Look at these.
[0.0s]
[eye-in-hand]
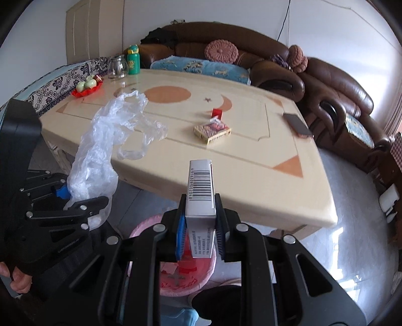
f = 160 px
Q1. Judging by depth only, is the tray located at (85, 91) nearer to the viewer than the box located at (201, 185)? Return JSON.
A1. {"result": false}

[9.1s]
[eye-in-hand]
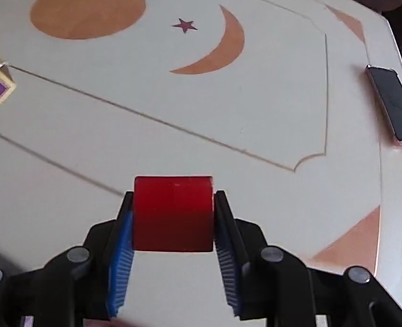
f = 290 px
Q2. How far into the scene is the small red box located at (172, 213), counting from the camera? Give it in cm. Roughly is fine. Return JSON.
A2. {"result_cm": 11}

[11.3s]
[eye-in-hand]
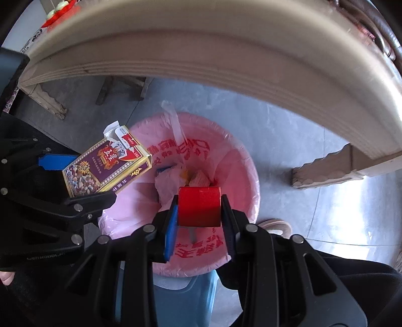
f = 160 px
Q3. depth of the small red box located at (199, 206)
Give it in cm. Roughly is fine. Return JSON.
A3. {"result_cm": 11}

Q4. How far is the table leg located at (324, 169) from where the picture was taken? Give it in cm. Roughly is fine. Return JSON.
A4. {"result_cm": 30}

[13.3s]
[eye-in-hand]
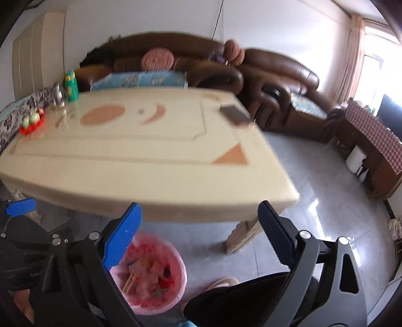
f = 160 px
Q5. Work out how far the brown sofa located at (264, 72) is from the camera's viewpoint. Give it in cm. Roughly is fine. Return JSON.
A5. {"result_cm": 130}

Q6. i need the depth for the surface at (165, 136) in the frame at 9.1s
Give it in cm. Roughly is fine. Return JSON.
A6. {"result_cm": 33}

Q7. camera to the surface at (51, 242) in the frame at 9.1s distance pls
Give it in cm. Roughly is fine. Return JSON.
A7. {"result_cm": 25}

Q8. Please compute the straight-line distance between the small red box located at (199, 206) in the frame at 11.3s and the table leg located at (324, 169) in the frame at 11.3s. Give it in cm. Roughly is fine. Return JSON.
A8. {"result_cm": 37}

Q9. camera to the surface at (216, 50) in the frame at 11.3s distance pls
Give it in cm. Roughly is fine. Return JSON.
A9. {"result_cm": 10}

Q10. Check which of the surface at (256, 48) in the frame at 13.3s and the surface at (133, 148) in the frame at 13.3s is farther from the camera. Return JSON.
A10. {"result": "surface at (256, 48) in the frame at 13.3s"}

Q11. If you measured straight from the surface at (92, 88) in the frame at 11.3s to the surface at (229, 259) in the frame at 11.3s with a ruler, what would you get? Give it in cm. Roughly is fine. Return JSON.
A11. {"result_cm": 90}

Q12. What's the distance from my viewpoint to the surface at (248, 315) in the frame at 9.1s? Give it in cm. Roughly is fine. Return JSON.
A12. {"result_cm": 8}

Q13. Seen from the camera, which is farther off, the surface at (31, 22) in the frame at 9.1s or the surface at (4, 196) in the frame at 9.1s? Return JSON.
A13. {"result": "surface at (31, 22) in the frame at 9.1s"}

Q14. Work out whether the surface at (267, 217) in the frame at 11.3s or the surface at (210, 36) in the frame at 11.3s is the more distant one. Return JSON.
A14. {"result": "surface at (267, 217) in the frame at 11.3s"}

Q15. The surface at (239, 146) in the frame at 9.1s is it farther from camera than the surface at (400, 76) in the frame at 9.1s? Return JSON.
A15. {"result": false}

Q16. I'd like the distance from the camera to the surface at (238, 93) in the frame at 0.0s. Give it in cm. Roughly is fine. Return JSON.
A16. {"result_cm": 69}

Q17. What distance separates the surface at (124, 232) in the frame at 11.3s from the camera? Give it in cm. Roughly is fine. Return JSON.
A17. {"result_cm": 22}

